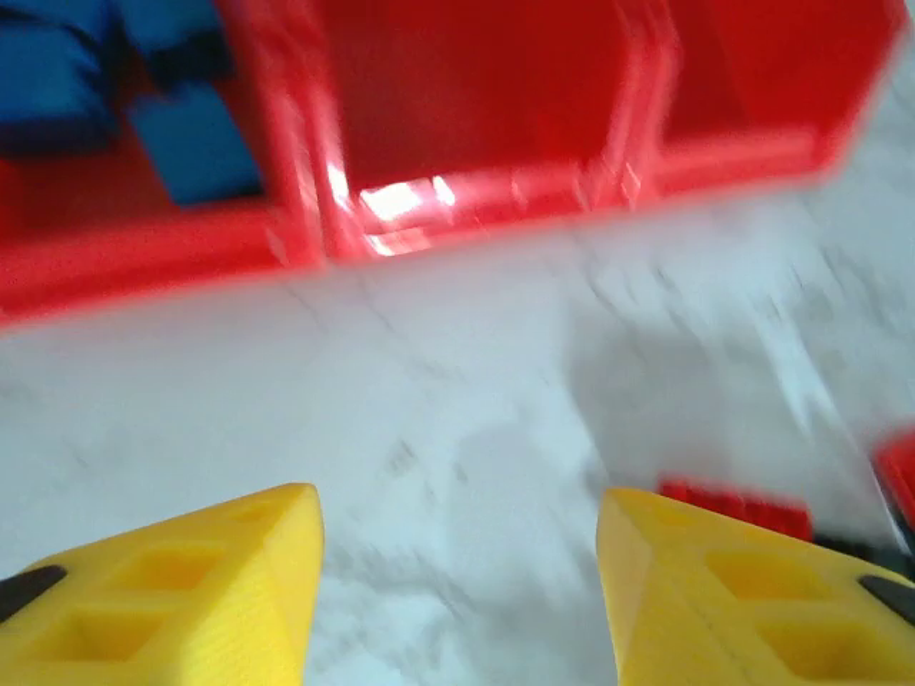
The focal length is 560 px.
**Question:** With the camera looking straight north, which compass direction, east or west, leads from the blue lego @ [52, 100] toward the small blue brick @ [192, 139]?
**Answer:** East

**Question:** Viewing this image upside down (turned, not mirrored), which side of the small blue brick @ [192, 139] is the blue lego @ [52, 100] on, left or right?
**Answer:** Right

